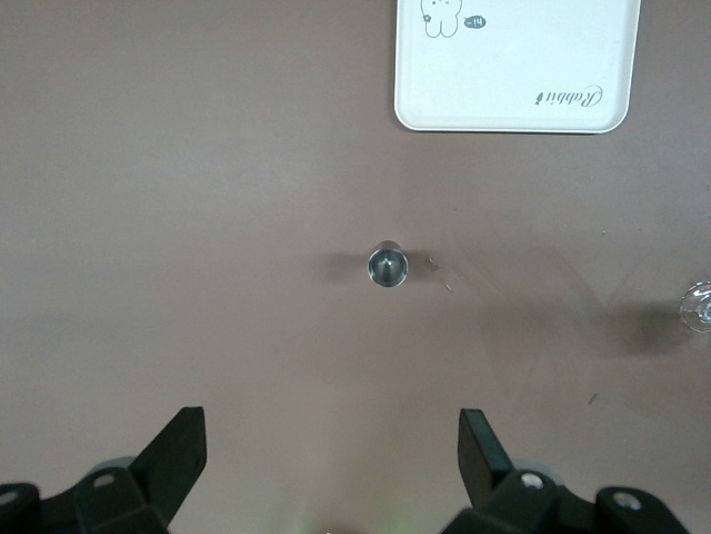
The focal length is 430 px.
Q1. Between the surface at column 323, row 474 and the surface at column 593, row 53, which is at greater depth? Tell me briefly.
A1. The surface at column 323, row 474, by depth.

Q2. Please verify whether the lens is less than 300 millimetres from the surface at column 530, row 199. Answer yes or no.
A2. No

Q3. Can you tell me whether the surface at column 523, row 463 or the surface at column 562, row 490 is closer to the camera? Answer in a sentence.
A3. The surface at column 562, row 490 is nearer the lens.

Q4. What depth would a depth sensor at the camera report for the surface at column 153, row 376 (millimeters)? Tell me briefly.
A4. Maybe 665 millimetres.

